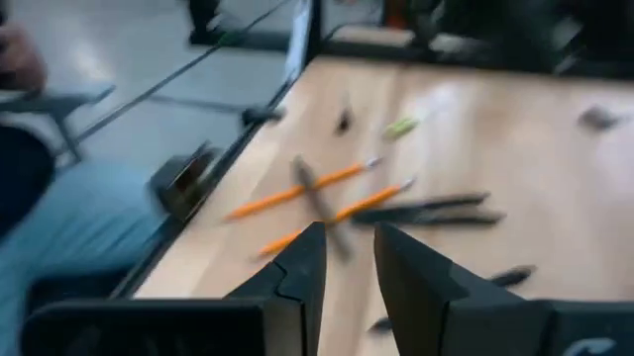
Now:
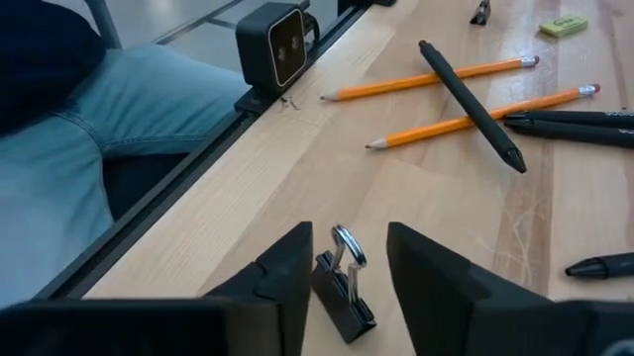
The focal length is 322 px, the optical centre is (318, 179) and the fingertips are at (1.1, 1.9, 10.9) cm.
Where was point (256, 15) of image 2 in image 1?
[163, 173]
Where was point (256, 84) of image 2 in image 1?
[168, 217]
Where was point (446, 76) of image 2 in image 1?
[311, 186]
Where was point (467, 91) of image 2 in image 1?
[324, 197]
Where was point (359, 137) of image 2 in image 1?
[247, 248]
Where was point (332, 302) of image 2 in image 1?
out of view
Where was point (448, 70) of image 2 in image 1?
[312, 180]
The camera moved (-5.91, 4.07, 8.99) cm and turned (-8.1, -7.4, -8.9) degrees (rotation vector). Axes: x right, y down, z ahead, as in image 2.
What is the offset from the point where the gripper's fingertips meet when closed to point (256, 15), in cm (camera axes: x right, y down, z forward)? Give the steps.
Same point in image 1: (163, 173)
Lens distortion: small
With the camera's turn undone = (163, 173) rotated by (8.1, 7.4, 8.9) degrees = (215, 109)
Shift in y = 109 - 15 = 94 px
Pixels from centre = 109 - 179 = -70 px
Depth = (focal length * move down - pixels from centre * move ahead) / shift = (322 * 4.07 - (-70) * 8.99) / 94 = (1310.54 - (-629.3)) / 94 = 1939.84 / 94 = 20.6 cm
Right of the camera = (x - centre x) * depth / focal length = (256 - 318) * 20.6 / 322 = -4.0 cm
Down from the camera = (y - centre y) * depth / focal length = (15 - 179) * 20.6 / 322 = -10.5 cm
From the fingertips = (right, down, depth) - fingertips = (-4.0, -10.5, 20.6) - (1.1, 1.9, 10.9) = (-5.1, -12.4, 9.7) cm
Between the fingers? no
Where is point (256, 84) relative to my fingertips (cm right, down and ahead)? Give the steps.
Same point in image 1: (168, 217)
Lens distortion: small
With the camera's turn undone = (168, 217) rotated by (8.1, 7.4, 8.9) degrees = (216, 151)
Shift in y = 151 - 84 = 67 px
Pixels from centre = 151 - 179 = -28 px
Depth = (focal length * move down - pixels from centre * move ahead) / shift = (322 * 4.07 - (-28) * 8.99) / 67 = (1310.54 - (-251.72)) / 67 = 1562.26 / 67 = 23.3 cm
Right of the camera = (x - centre x) * depth / focal length = (256 - 318) * 23.3 / 322 = -4.5 cm
Down from the camera = (y - centre y) * depth / focal length = (84 - 179) * 23.3 / 322 = -6.9 cm
From the fingertips = (right, down, depth) - fingertips = (-4.5, -6.9, 23.3) - (1.1, 1.9, 10.9) = (-5.6, -8.8, 12.4) cm
Between the fingers? no
